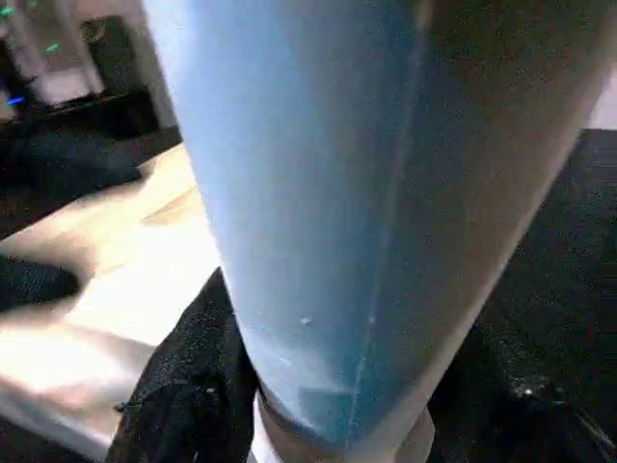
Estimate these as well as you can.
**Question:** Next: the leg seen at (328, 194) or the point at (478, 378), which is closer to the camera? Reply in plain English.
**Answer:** Of the two, the leg seen at (328, 194) and the point at (478, 378), the one nearest the camera is the leg seen at (328, 194).

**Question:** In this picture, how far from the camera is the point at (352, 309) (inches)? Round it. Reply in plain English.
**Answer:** Along the camera's viewing axis, the point at (352, 309) is 2 inches out.

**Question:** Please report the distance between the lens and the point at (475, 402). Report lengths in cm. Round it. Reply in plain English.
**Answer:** The z-distance from the camera to the point at (475, 402) is 7 centimetres.

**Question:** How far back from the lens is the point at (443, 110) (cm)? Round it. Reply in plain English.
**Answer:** Measured from the camera, the point at (443, 110) is 4 centimetres away.

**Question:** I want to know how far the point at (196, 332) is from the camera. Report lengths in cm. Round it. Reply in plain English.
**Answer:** The point at (196, 332) sits 7 centimetres from the camera.

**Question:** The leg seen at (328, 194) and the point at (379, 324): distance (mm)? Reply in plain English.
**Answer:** The real-world distance between the leg seen at (328, 194) and the point at (379, 324) is approximately 25 millimetres.

